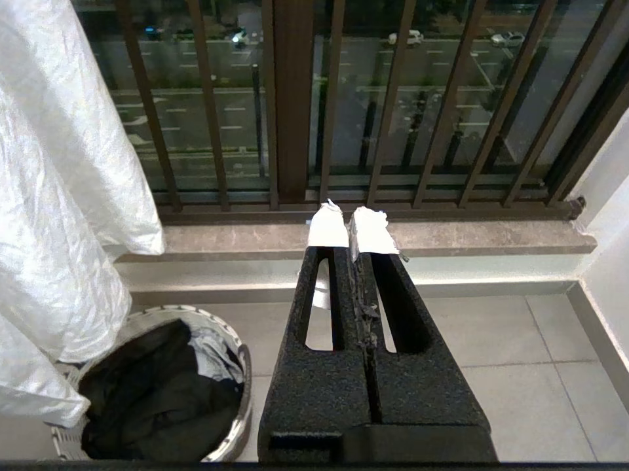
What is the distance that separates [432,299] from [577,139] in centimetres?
60.3

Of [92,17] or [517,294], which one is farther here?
[517,294]

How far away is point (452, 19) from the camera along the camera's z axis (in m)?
0.815

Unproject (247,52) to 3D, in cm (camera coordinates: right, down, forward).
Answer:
(-13.7, -37.2, 85.7)

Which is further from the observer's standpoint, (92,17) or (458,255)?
(458,255)

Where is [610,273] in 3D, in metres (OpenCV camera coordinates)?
(0.830, 0.108, 1.177)

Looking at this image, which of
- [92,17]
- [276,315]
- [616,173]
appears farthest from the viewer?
[276,315]

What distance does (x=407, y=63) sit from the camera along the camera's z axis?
88.3cm

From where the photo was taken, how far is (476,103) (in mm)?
962

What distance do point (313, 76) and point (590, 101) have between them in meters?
0.643

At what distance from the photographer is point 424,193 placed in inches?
44.47

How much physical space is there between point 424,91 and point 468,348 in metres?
0.752

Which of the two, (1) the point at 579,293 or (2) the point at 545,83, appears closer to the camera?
(2) the point at 545,83

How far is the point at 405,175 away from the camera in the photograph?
44.31 inches

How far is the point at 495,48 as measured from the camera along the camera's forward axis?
862mm

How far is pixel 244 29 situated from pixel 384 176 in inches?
19.96

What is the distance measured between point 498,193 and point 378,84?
499 millimetres

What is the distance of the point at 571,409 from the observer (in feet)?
3.712

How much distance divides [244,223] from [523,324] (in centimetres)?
90.5

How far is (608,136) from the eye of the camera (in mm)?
999

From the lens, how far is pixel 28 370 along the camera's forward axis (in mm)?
408

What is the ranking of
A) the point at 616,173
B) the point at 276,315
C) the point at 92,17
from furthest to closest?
the point at 276,315, the point at 616,173, the point at 92,17

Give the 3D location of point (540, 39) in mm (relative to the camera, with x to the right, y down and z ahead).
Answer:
(455, -394, 847)
